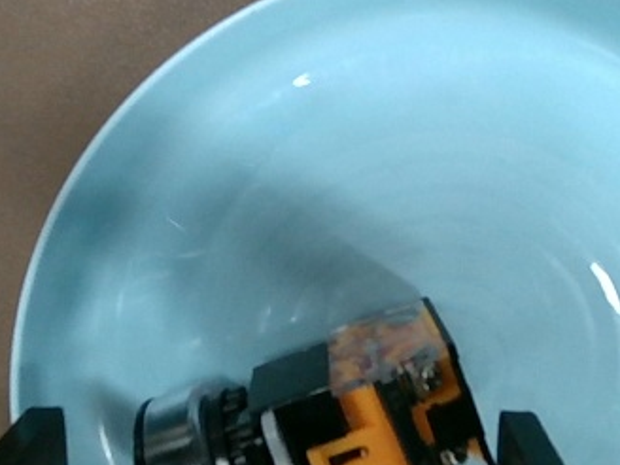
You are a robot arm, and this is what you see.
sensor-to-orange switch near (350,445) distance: 14.2cm.
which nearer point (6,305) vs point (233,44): Point (233,44).
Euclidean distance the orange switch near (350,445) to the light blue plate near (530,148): 7.6cm.
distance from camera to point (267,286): 17.0cm.
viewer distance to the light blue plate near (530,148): 16.3cm.
